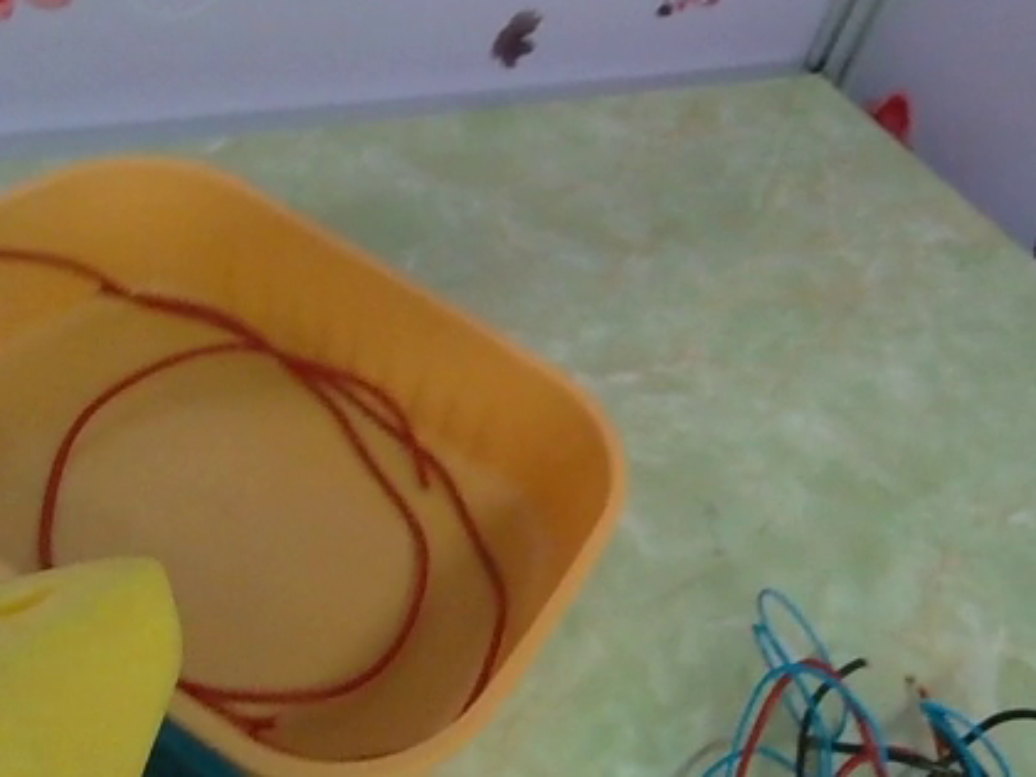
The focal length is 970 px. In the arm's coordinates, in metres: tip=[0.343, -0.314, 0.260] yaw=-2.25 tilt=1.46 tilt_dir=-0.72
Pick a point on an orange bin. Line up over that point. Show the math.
Orange bin: at (218, 469)
Spot straight below the gripper: below the picture
Gap right in the picture ~ -0.094 m
Gap up in the picture ~ 0.174 m
Picture right, in the arm's axes = (cos(yaw), sin(yaw)) = (cos(-2.25), sin(-2.25)) = (-0.628, -0.778)
Picture up, in the arm's axes = (-sin(yaw), cos(yaw)) = (0.778, -0.628)
Move = gap right * picture right + gap up * picture up = -0.094 * (-0.628, -0.778) + 0.174 * (0.778, -0.628) = (0.194, -0.036) m
Goal = tip + move = (0.343, -0.314) + (0.194, -0.036) = (0.537, -0.350) m
Length of the move = sqrt(0.194**2 + (-0.036)**2) = 0.197 m
Lined up before the move (within 0.02 m)? 0.197 >= 0.02, so no
